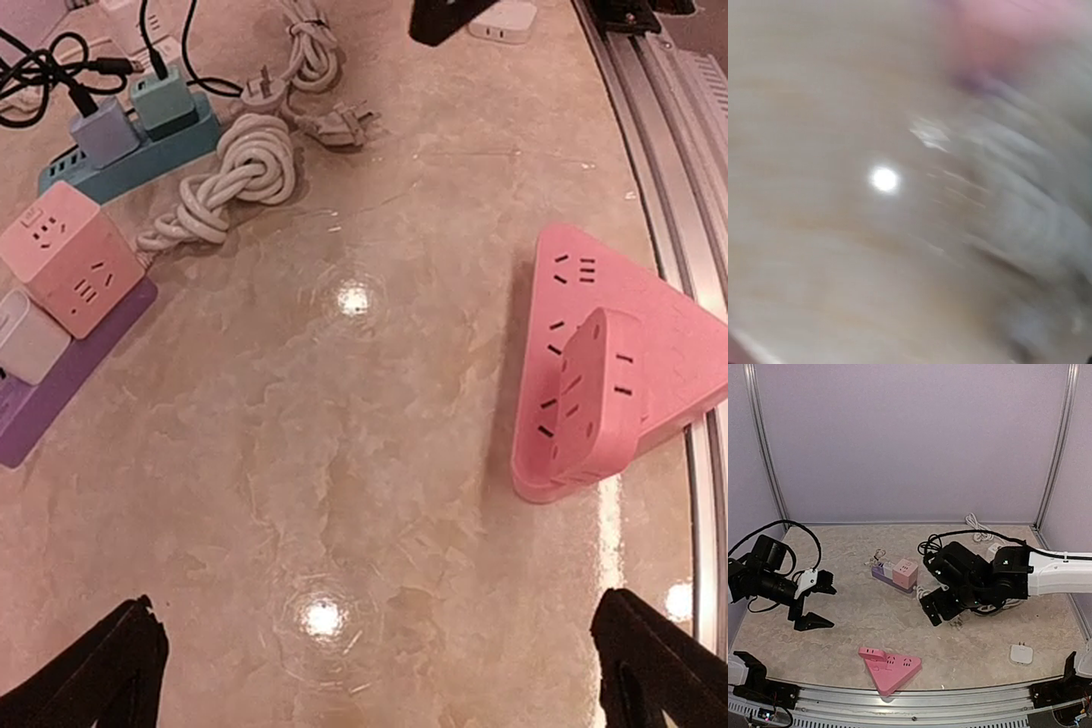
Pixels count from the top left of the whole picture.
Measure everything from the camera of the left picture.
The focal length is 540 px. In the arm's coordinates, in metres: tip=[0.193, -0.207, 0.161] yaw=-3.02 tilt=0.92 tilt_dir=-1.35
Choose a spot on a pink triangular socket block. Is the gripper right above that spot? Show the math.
Pink triangular socket block: at (673, 342)
Where the gripper would land: (419, 618)
Gap right in the picture ≈ 0.133 m
Gap up in the picture ≈ 0.113 m
Picture right, in the arm's axes = (cos(yaw), sin(yaw)) = (cos(-3.02), sin(-3.02)) = (-0.993, -0.121)
Picture up, in the arm's axes = (-sin(yaw), cos(yaw)) = (0.121, -0.993)
Move = gap right × picture right + gap up × picture up = 0.133 × (-0.993, -0.121) + 0.113 × (0.121, -0.993) = (-0.118, -0.128) m
Target = tip + move = (0.193, -0.207) + (-0.118, -0.128) = (0.075, -0.335) m
Distance to move = √((-0.118)² + (-0.128)²) = 0.174 m
Lined up (within 0.02 m)? 0.174 ≥ 0.02, so no
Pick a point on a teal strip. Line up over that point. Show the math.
Teal strip: at (147, 144)
Where the gripper would land: (419, 618)
Gap right in the picture ≈ -0.182 m
Gap up in the picture ≈ 0.317 m
Picture right, in the arm's axes = (cos(yaw), sin(yaw)) = (cos(-3.02), sin(-3.02)) = (-0.993, -0.121)
Picture up, in the arm's axes = (-sin(yaw), cos(yaw)) = (0.121, -0.993)
Move = gap right × picture right + gap up × picture up = -0.182 × (-0.993, -0.121) + 0.317 × (0.121, -0.993) = (0.219, -0.293) m
Target = tip + move = (0.193, -0.207) + (0.219, -0.293) = (0.412, -0.500) m
Distance to move = √(0.219² + (-0.293)²) = 0.366 m
Lined up already (within 0.02 m)? 0.366 ≥ 0.02, so no
